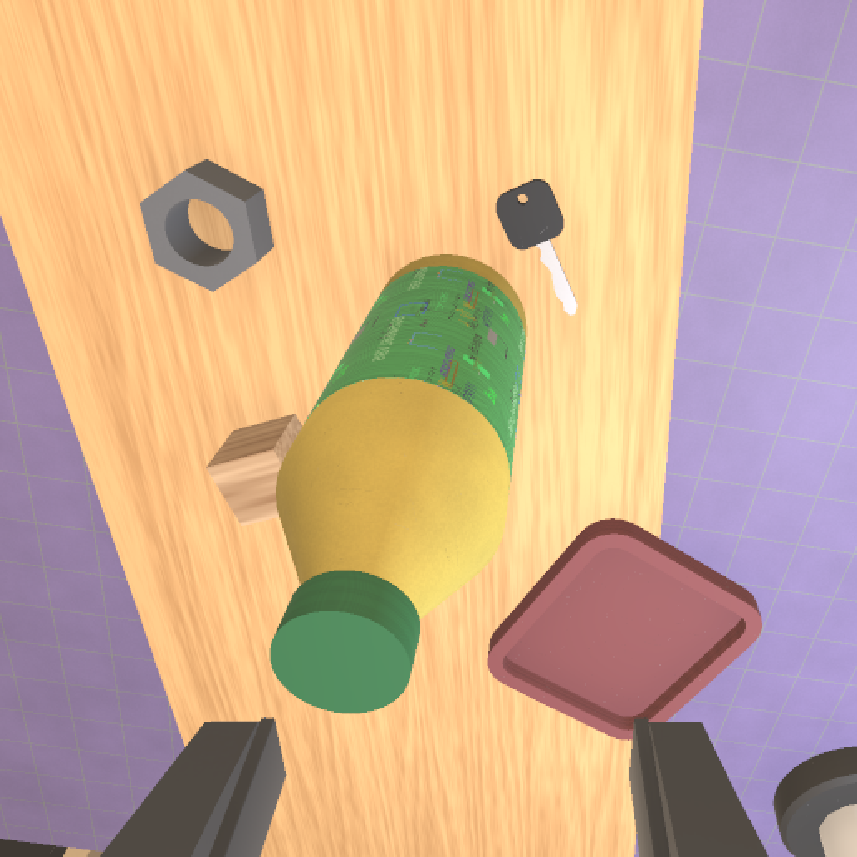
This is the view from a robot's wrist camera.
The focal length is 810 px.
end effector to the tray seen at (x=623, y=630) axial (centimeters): 23.5
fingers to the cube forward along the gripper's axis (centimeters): 21.0
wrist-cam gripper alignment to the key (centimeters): 1.3 right, 1.7 up
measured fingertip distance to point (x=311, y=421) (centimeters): 12.3
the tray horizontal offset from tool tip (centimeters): 5.6 right
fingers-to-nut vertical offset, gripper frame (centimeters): 1.2 up
